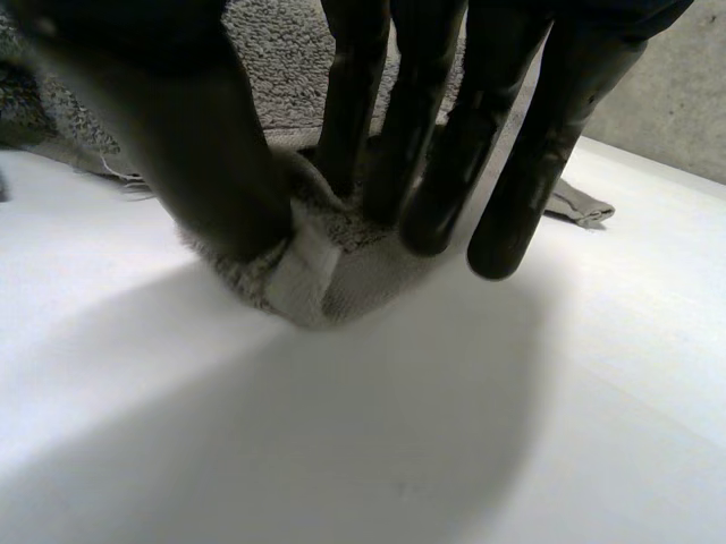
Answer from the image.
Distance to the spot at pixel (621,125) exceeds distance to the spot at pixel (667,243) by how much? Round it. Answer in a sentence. The gap is 11 inches.
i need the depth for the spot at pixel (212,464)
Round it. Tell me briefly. 4 inches.
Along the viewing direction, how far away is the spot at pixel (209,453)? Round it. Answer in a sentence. The depth is 4 inches.
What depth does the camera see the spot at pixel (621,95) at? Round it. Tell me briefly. About 21 inches.
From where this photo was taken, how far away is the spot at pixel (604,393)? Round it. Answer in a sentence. It's 6 inches away.
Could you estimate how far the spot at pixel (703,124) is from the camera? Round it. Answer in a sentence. Its depth is about 20 inches.
